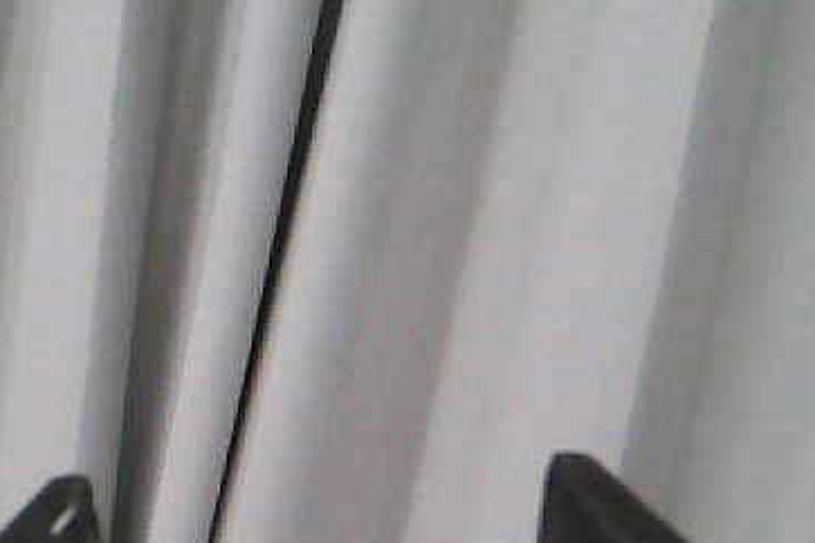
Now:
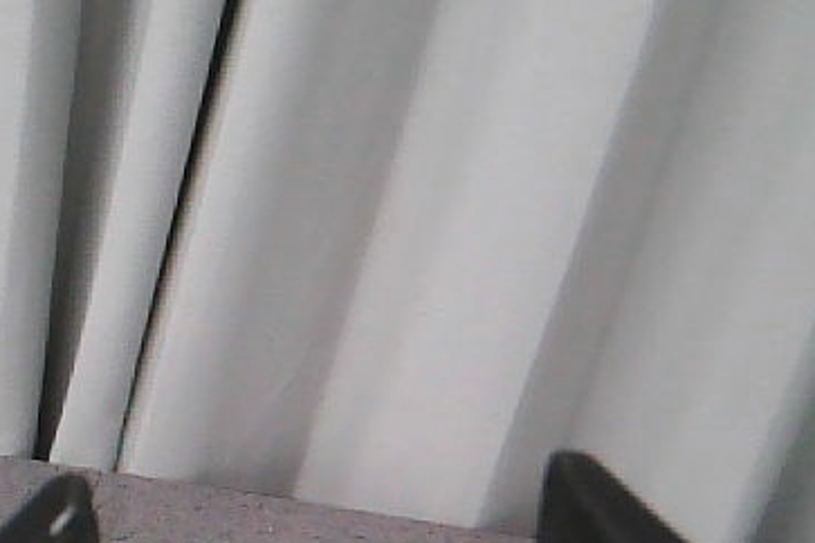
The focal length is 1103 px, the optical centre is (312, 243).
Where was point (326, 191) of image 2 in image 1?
[378, 421]
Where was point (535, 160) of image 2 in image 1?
[578, 384]
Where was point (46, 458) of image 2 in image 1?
out of view
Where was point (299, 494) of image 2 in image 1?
out of view
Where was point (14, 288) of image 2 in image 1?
hidden
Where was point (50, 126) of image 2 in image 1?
[115, 367]
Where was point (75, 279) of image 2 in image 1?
[136, 516]
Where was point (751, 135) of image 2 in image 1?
[788, 354]
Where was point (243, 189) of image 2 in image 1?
[298, 421]
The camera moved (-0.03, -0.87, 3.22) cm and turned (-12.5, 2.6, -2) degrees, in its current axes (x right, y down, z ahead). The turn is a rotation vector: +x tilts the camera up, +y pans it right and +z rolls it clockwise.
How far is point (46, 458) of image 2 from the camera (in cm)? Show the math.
Match in image 1: out of view, so can't triangulate
Depth ~ 70.1 cm
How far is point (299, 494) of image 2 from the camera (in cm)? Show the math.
Match in image 1: out of view, so can't triangulate
Depth ~ 76.2 cm
